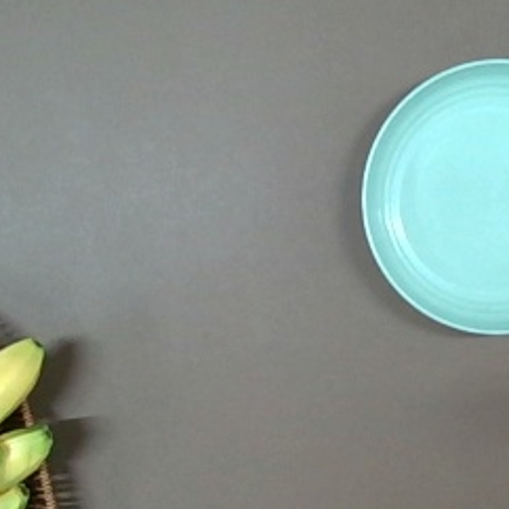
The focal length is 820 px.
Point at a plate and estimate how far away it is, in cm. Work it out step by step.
Pixel: (497, 173)
Edges: (498, 59), (498, 333)
Apparent size = 333 - 59 = 274 px
Real size ~ 20.0 cm
Distance from the camera = focal length * real size / apparent size = 820 * 20.0 / 274 = 59.9 cm
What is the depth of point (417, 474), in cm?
64.6
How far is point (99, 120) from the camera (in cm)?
61.1
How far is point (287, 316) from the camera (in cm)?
63.0
